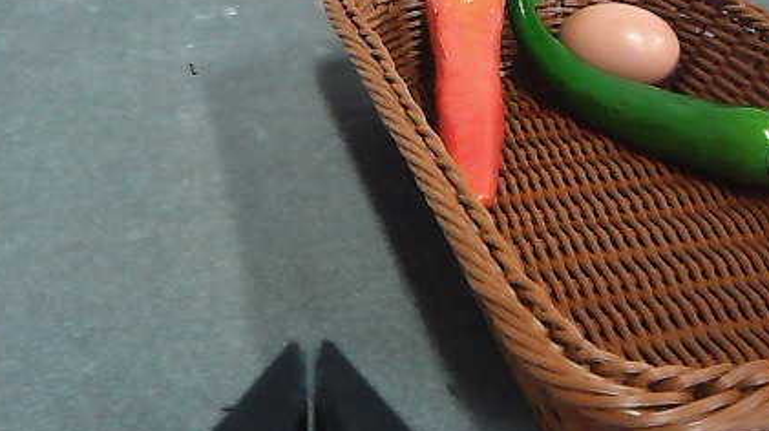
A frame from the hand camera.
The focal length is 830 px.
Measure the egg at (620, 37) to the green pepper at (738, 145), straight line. 91 mm
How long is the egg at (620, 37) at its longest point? 56 mm
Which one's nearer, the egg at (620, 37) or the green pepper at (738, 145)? The green pepper
